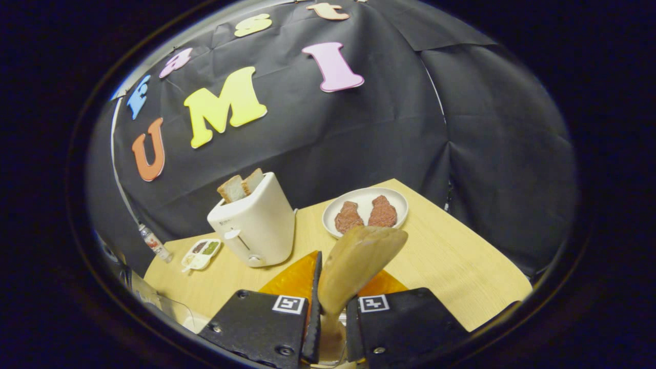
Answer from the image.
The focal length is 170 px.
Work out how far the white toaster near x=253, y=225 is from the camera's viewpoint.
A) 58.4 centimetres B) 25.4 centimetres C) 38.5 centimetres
B) 25.4 centimetres
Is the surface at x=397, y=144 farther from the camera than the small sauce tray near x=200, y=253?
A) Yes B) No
A) Yes
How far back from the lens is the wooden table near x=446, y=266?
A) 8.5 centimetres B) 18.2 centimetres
B) 18.2 centimetres
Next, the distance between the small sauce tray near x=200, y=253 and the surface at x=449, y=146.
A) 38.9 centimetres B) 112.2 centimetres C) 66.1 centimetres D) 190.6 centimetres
B) 112.2 centimetres
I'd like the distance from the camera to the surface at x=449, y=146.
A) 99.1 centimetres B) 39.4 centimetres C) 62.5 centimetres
C) 62.5 centimetres
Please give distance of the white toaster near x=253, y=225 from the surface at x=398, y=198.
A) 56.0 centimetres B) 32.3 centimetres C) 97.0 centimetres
B) 32.3 centimetres
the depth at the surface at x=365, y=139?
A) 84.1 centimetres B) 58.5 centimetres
B) 58.5 centimetres
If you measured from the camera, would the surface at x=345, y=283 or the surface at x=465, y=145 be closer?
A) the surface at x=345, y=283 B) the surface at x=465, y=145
A) the surface at x=345, y=283
